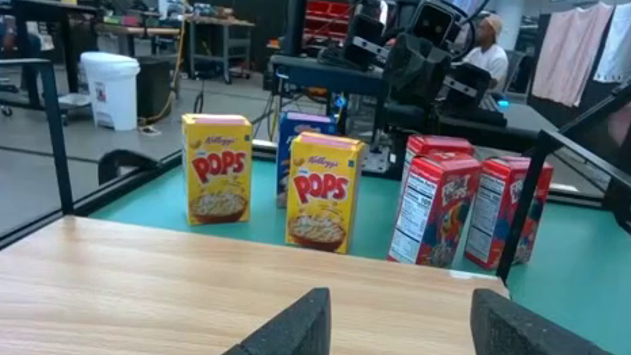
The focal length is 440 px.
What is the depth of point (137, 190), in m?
0.58
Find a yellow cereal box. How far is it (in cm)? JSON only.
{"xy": [327, 157], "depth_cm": 45.6}
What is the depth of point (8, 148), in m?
3.01
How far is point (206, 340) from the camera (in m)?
0.27
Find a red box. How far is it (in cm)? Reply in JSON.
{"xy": [442, 183], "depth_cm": 42.3}
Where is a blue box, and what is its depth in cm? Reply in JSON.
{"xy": [297, 122], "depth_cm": 55.5}
